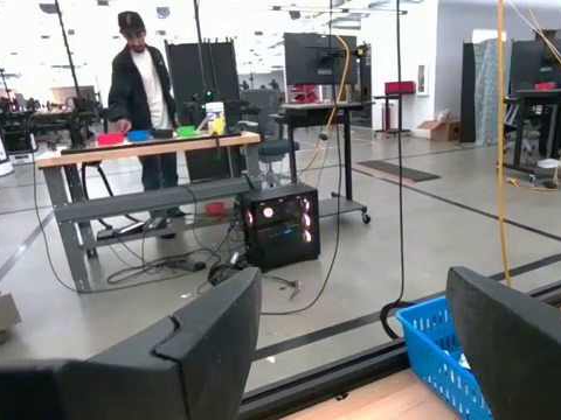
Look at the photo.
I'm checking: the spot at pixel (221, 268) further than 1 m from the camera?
Yes
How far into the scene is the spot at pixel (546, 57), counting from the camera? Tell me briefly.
Looks like 2.94 m.
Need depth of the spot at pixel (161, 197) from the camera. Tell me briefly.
About 1.76 m from the camera.
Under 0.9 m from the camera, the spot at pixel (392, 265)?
No
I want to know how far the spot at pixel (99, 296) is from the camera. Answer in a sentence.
The camera is 1.90 m from the spot at pixel (99, 296).
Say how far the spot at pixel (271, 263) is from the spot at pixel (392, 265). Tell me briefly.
roughly 0.63 m
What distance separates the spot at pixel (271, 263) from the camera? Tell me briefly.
Maybe 2.04 m.
